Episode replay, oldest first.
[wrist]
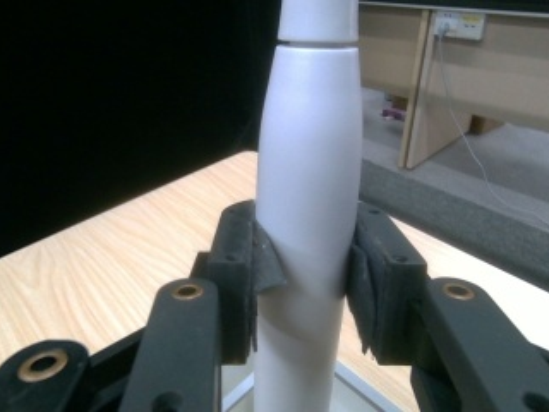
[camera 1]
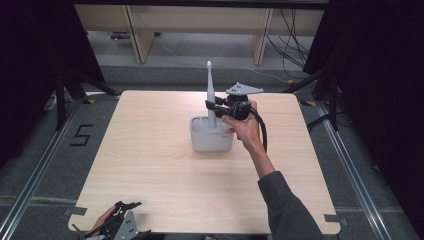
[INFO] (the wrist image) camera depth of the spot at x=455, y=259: 391 millimeters
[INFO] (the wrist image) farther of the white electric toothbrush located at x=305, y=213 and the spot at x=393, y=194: The spot at x=393, y=194
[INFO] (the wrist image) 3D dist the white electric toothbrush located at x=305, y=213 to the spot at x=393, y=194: 1862 millimeters
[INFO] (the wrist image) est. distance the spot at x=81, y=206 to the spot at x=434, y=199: 1470 millimeters
